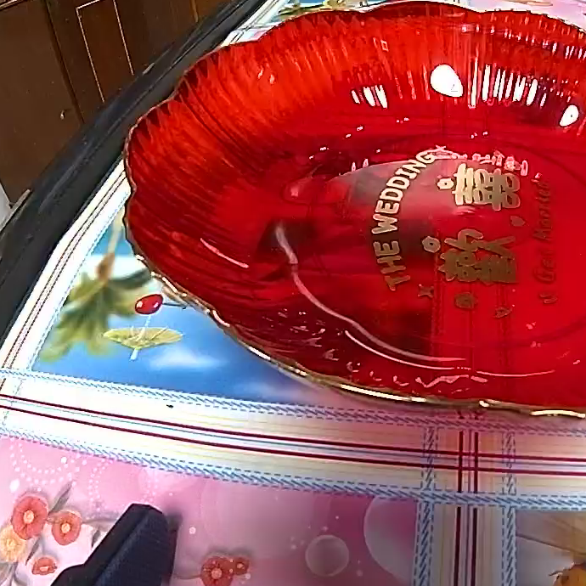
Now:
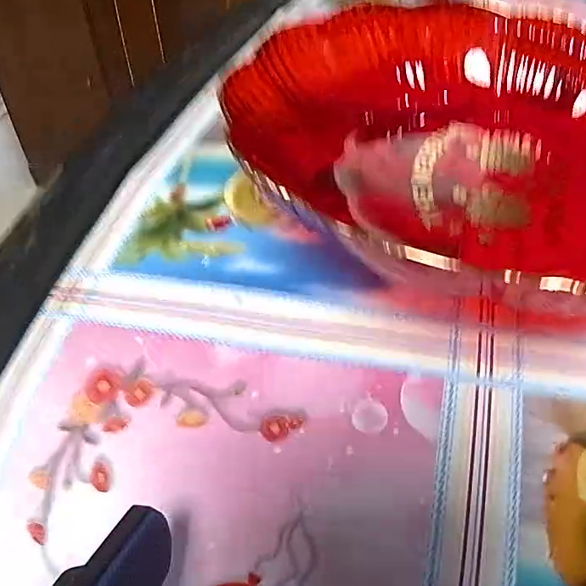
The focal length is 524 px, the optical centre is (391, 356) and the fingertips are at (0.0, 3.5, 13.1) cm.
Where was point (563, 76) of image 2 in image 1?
[547, 81]
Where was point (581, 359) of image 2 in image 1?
[585, 456]
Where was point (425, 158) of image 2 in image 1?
[389, 198]
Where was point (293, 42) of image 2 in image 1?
[226, 70]
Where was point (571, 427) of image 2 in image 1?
[575, 548]
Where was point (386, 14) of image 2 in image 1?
[337, 24]
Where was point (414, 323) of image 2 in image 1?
[380, 429]
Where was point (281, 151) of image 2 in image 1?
[214, 208]
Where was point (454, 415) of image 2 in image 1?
[431, 545]
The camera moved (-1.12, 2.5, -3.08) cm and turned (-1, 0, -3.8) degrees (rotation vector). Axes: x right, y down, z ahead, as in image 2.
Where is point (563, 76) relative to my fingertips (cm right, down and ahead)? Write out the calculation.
Same point in image 1: (547, 81)
Lens distortion: too large to triangulate
Estimated depth ≈ 21.2 cm
Right of the camera ≈ 8.1 cm
Down from the camera ≈ -13.3 cm
Offset = (right, down, depth) − fingertips = (8.1, -13.3, 21.2) − (0.0, 3.5, 13.1) = (8.1, -16.8, 8.1) cm
Between the fingers? no
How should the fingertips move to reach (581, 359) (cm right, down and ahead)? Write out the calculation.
Same point in image 1: (585, 456)
Lens distortion: large, but it has little effect on this depth
With the camera's turn undone = (585, 456) rotated by (1, 0, 3.8) degrees = (578, 459)
Disparity in y = 459 − 359 = 100 px
Pixels from centre = 459 − 356 = 103 px
Depth = (focal length × move down − pixels from centre × move ahead) ÷ disparity = (524 × 2.5 − 103 × (-3.08)) ÷ 100 = (1310 − (-317.24)) ÷ 100 = 1627.24 ÷ 100 = 16.3 cm
Right of the camera ≈ 6.2 cm
Down from the camera ≈ 0.1 cm
Offset = (right, down, depth) − fingertips = (6.2, 0.1, 16.3) − (0.0, 3.5, 13.1) = (6.2, -3.4, 3.2) cm
Between the fingers? no
